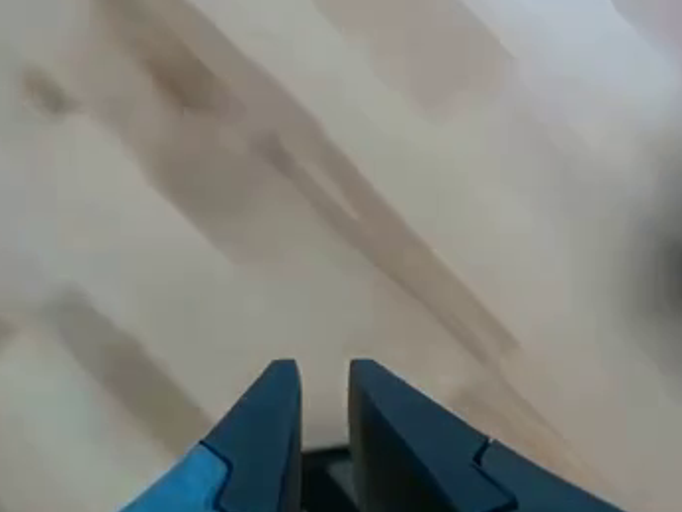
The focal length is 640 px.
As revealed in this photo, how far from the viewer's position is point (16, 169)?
0.221 metres

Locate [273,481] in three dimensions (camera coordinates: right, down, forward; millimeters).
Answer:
(-7, 23, 65)

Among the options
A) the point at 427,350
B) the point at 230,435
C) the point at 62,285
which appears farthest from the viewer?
the point at 427,350

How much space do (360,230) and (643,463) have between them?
0.139m

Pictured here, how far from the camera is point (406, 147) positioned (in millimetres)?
246

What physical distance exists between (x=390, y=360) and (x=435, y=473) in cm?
17.0

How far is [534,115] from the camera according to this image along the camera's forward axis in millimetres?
255

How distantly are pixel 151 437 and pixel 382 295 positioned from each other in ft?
0.323

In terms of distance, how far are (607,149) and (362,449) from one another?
7.95 inches

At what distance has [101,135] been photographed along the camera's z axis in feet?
0.746

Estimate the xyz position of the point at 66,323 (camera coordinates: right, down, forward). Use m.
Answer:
(-0.098, 0.024, 0.220)

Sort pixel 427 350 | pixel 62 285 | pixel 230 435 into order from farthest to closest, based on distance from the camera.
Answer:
pixel 427 350 > pixel 62 285 > pixel 230 435

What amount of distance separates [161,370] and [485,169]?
0.464 feet

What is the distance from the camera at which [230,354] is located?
22.9 centimetres

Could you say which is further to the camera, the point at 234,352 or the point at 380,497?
the point at 234,352

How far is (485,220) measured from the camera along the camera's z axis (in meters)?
0.248

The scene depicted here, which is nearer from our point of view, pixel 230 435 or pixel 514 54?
pixel 230 435

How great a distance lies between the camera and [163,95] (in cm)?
23.2

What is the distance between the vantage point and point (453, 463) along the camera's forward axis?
0.235ft

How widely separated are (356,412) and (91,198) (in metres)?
0.161

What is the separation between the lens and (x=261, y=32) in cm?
24.0

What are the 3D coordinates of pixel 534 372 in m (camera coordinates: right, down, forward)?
(0.072, 0.044, 0.247)

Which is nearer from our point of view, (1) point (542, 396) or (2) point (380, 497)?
(2) point (380, 497)
